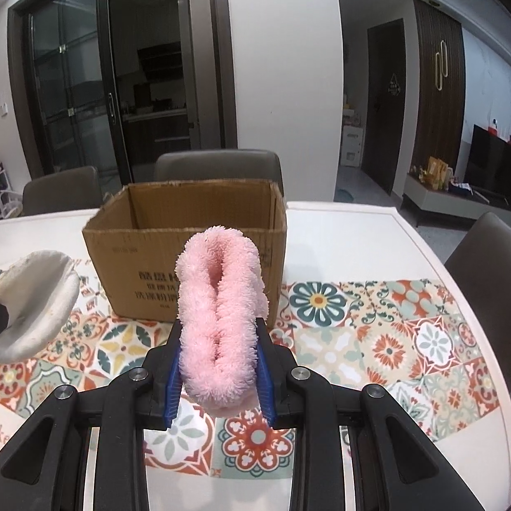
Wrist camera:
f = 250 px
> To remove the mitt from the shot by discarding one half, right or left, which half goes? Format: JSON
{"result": "left"}
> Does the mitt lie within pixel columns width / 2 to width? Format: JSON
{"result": "no"}
